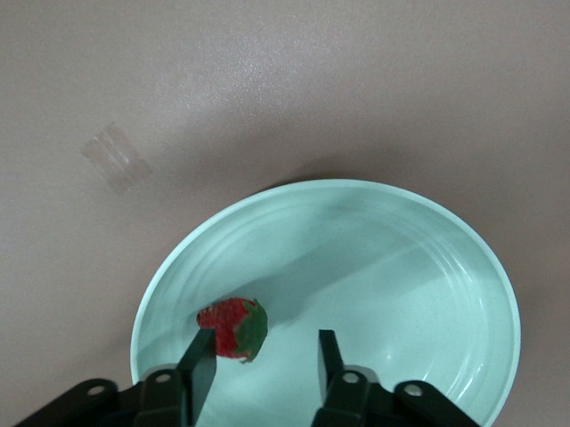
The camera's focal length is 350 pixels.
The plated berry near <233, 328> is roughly 4 centimeters across.
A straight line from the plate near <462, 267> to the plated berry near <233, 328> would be 12 centimeters long.
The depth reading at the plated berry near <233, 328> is 17 centimeters.
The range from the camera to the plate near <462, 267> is 18 centimeters.
